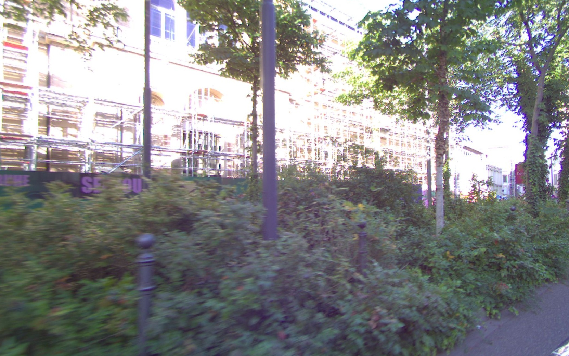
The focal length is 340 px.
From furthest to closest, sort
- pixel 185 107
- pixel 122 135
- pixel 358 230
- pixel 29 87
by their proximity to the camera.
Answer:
pixel 185 107 → pixel 122 135 → pixel 29 87 → pixel 358 230

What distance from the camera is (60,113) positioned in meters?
17.8

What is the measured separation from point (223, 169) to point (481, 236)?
65.7ft

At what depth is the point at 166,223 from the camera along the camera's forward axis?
11.9ft

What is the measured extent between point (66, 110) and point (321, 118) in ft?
59.6

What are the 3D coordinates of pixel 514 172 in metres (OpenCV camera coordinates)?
(21.31, -0.45, 31.04)

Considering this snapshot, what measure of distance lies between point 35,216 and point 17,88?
58.8 ft

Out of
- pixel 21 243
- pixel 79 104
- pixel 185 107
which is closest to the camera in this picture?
pixel 21 243

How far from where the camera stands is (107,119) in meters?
18.0

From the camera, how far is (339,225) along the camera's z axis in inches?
214

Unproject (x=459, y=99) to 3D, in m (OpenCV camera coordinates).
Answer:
(8.49, -3.66, 16.38)

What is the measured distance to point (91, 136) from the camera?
15.3 m

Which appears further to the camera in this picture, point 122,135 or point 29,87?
point 122,135

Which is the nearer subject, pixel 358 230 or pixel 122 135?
pixel 358 230

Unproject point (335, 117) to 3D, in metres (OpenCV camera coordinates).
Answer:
(4.57, -5.13, 30.02)

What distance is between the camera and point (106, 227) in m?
3.26

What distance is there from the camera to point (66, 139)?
51.5 feet

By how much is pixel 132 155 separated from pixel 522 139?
1860 centimetres

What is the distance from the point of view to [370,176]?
23.2 feet

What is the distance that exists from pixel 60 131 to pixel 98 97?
3.28m

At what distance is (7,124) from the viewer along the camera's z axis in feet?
55.3

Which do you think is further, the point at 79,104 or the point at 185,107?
the point at 185,107

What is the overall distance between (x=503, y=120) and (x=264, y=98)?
18310 mm
